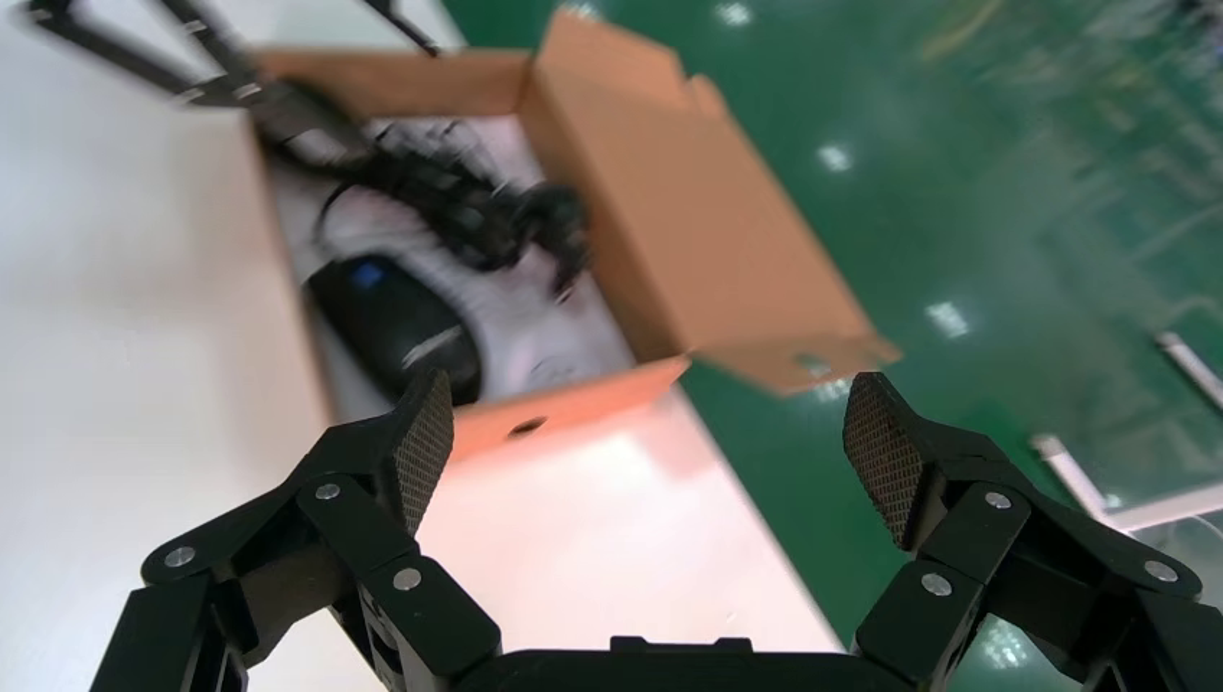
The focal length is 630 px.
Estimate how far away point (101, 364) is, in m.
0.280
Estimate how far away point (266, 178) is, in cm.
34.1
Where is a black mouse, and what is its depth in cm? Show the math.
Location: (405, 335)
Edges: (360, 364), (442, 300)
Size in the image = sqrt((442 - 360)**2 + (364 - 300)**2) = 104 px
Actual size ~ 4.7 cm
Distance from the camera = focal length * actual size / size in the image = 630 * 4.7 / 104 = 28.5 cm
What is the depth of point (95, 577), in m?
0.244
